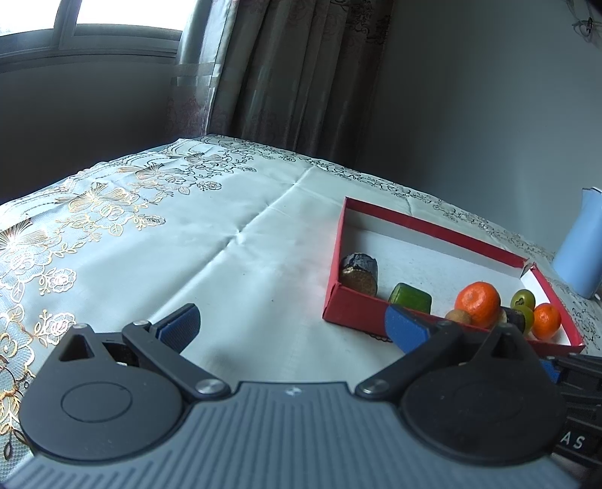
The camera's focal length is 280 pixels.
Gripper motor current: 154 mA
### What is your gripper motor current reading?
My gripper motor current reads 154 mA.

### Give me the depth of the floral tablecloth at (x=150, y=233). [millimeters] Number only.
238

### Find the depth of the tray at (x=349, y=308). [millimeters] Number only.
185

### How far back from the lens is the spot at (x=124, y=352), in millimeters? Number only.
82

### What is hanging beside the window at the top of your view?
A curtain.

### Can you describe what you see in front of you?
My gripper is over a table with a pale, gold-patterned cloth, where a red-edged box with a white inside holds orange, green and dark items, with a blue object to the right and a curtain and window behind.

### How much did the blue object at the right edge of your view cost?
I can't tell that from a photo.

